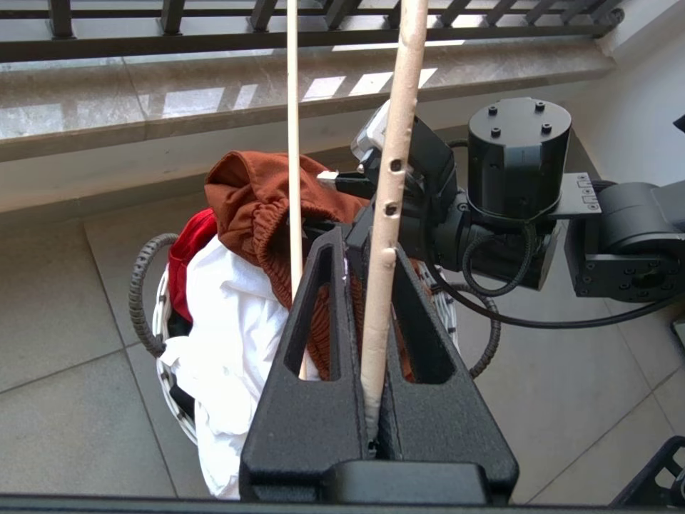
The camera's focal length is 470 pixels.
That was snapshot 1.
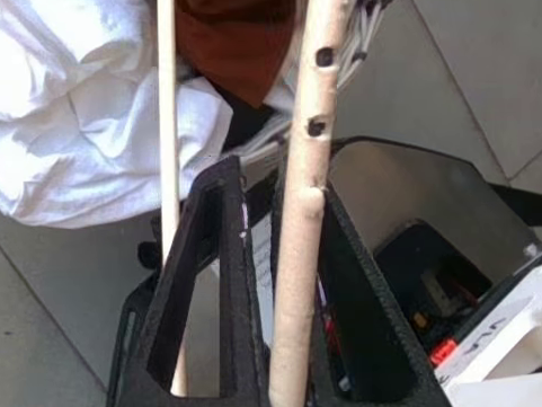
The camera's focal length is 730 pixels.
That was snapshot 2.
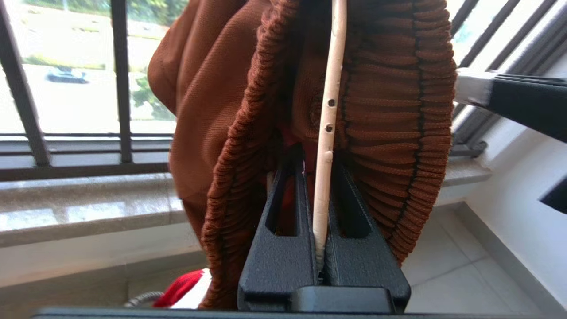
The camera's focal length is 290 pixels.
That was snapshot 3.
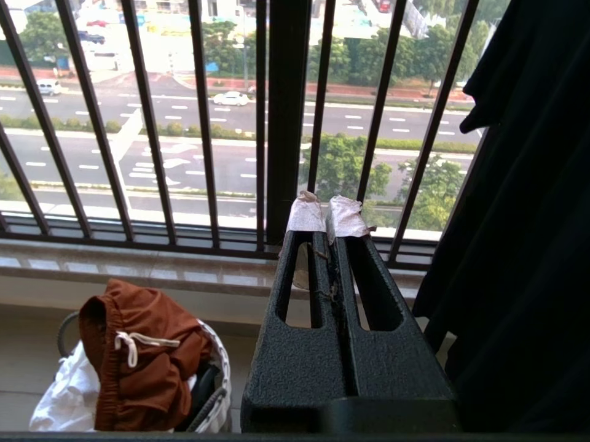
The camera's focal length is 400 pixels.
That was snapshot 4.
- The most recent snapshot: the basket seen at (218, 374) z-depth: 88.8 cm
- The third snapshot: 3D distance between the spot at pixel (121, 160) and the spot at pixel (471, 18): 80.5 cm
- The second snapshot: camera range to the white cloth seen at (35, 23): 38.3 cm
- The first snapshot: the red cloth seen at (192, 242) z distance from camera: 47.3 cm
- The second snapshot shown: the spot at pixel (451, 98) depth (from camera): 101.9 cm
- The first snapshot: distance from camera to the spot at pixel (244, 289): 43.9 cm
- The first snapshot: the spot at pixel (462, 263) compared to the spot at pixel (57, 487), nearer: the spot at pixel (462, 263)
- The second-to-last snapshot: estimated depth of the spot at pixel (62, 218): 50.2 cm
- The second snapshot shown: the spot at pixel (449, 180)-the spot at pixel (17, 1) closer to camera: the spot at pixel (17, 1)
